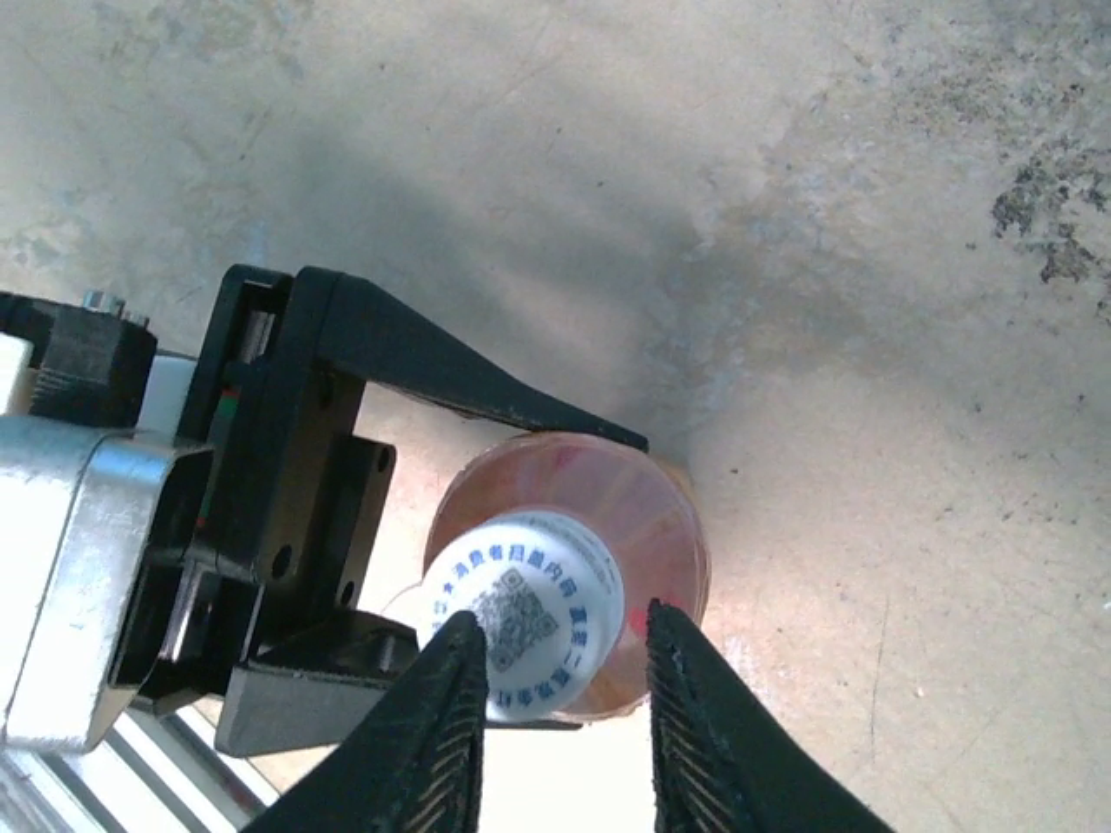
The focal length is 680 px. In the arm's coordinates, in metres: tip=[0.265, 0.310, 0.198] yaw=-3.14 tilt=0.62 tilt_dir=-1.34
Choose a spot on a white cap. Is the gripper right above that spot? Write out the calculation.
White cap: at (521, 611)
Going straight down, the gripper lands at: (569, 639)
Error right in the picture ≈ -0.007 m
Error up in the picture ≈ 0.004 m
Picture right, in the arm's axes = (cos(yaw), sin(yaw)) = (cos(-3.14), sin(-3.14)) = (-1.000, -0.002)
Picture up, in the arm's axes = (-sin(yaw), cos(yaw)) = (0.002, -1.000)
Move = error right · picture right + error up · picture up = -0.007 · (-1.000, -0.002) + 0.004 · (0.002, -1.000) = (0.007, -0.004) m
Target = tip + move = (0.265, 0.310) + (0.007, -0.004) = (0.272, 0.306) m
Length of the move = √(0.007² + (-0.004)²) = 0.008 m
Lined up (within 0.02 m)? 0.008 < 0.02, so yes
